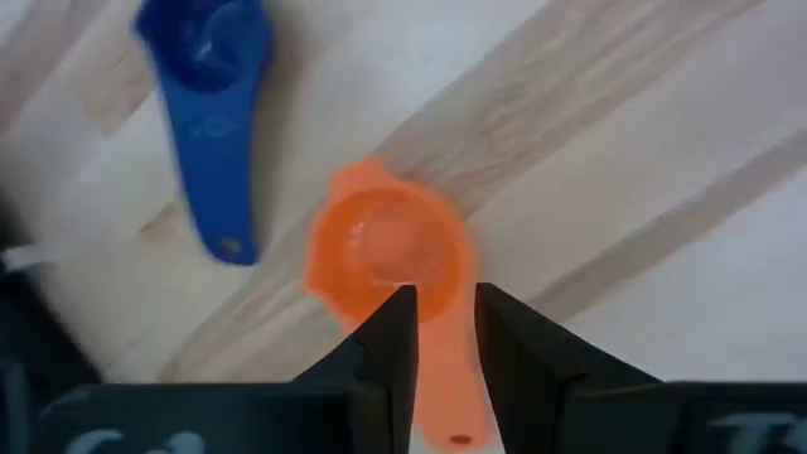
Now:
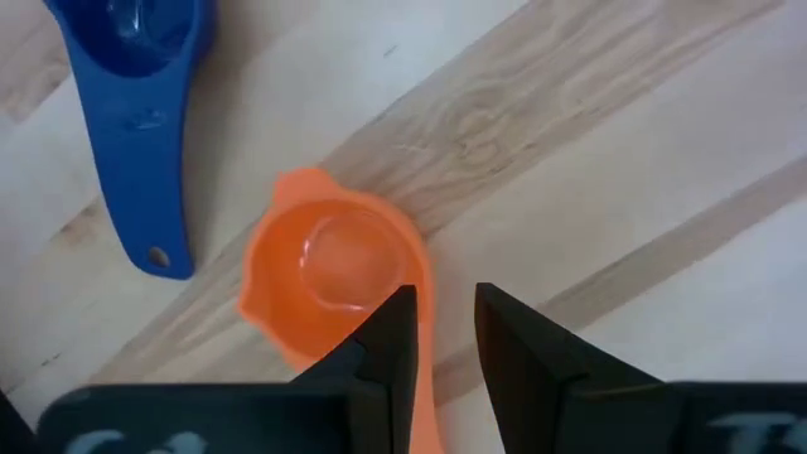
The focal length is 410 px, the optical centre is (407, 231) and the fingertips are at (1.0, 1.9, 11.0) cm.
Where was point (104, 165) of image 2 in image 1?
[187, 170]
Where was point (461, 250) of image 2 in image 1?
[494, 229]
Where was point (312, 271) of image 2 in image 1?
[365, 253]
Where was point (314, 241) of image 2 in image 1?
[367, 226]
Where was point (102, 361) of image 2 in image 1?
[180, 341]
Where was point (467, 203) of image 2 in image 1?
[497, 187]
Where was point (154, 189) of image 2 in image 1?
[227, 187]
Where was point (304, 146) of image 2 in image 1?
[353, 141]
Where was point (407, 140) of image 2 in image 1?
[442, 133]
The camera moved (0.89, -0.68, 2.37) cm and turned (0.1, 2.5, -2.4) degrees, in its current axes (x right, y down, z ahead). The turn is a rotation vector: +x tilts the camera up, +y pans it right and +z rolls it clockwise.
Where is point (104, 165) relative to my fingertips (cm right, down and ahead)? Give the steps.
Match in image 1: (187, 170)
Lens distortion: small
Corrected for the turn = (187, 170) rotated by (-0.1, -2.5, 2.4) degrees = (166, 159)
Parallax in x = 166 - 104 = 62 px
Pixels from centre = 166 - 407 = -241 px
Depth = (focal length * move right - pixels from centre * move ahead) / parallax = (410 * 0.89 - (-241) * 2.37) / 62 = (364.9 - (-571.17)) / 62 = 936.07 / 62 = 15.1 cm
Right of the camera = (x - centre x) * depth / focal length = (104 - 407) * 15.1 / 410 = -11.2 cm
Down from the camera = (y - centre y) * depth / focal length = (165 - 231) * 15.1 / 410 = -2.4 cm
From the fingertips = (right, down, depth) - fingertips = (-11.2, -2.4, 15.1) - (1.0, 1.9, 11.0) = (-12.2, -4.3, 4.1) cm
Between the fingers? no
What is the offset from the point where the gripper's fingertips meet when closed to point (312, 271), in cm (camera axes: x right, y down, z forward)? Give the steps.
Match in image 1: (365, 253)
Lens distortion: small
Corrected for the turn = (365, 253) rotated by (-0.1, -2.5, 2.4) degrees = (346, 252)
Parallax in x = 346 - 312 = 34 px
Pixels from centre = 346 - 407 = -61 px
Depth = (focal length * move right - pixels from centre * move ahead) / parallax = (410 * 0.89 - (-61) * 2.37) / 34 = (364.9 - (-144.57)) / 34 = 509.47 / 34 = 15.0 cm
Right of the camera = (x - centre x) * depth / focal length = (312 - 407) * 15.0 / 410 = -3.5 cm
Down from the camera = (y - centre y) * depth / focal length = (271 - 231) * 15.0 / 410 = 1.5 cm
From the fingertips = (right, down, depth) - fingertips = (-3.5, 1.5, 15.0) - (1.0, 1.9, 11.0) = (-4.5, -0.4, 4.0) cm
Between the fingers? no
